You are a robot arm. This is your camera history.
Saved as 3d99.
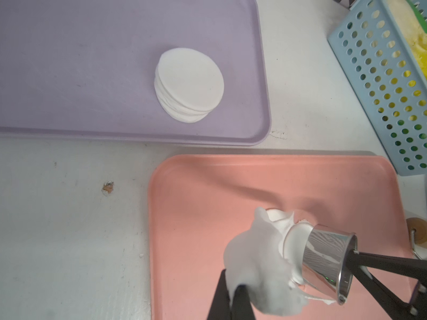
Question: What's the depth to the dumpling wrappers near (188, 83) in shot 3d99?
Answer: 18.7cm

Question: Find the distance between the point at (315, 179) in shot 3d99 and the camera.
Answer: 25.7cm

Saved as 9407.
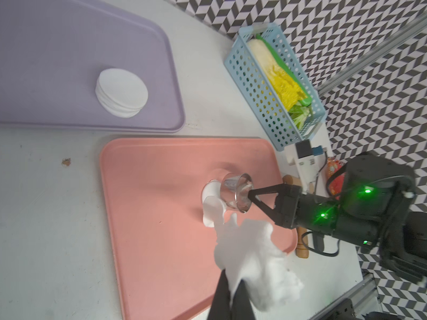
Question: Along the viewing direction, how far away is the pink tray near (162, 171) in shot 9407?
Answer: 31.9cm

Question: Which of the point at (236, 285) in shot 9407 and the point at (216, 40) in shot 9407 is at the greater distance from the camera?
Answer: The point at (216, 40) in shot 9407

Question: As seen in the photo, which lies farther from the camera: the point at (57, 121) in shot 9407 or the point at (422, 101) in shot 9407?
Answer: The point at (422, 101) in shot 9407

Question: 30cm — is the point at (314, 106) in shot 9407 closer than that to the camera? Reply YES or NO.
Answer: NO

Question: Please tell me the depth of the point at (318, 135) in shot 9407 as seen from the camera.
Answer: 71.0cm

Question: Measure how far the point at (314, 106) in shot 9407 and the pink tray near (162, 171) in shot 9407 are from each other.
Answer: 51.3cm

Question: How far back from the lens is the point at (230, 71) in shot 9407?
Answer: 49.6cm

